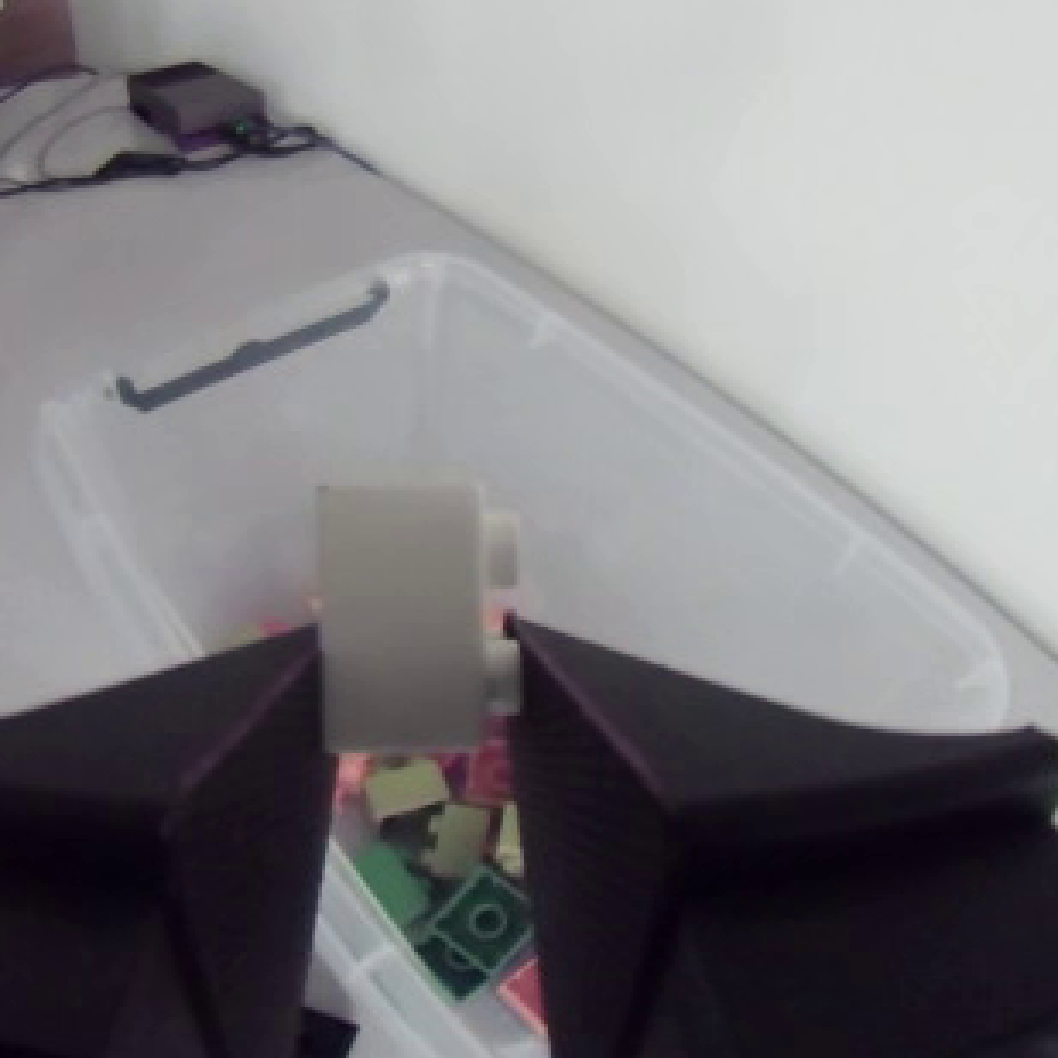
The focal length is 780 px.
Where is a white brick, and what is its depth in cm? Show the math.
Pixel: (409, 611)
Edges: (417, 484), (417, 754)
Apparent size = 754 − 484 = 270 px
Real size ≈ 3.7 cm
Depth = focal length × real size ÷ apparent size = 780 × 3.7 ÷ 270 = 10.7 cm
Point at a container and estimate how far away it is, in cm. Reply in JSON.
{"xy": [744, 525], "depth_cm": 24.4}
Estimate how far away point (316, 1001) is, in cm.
25.0
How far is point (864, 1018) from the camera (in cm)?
3.1
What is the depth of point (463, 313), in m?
0.321
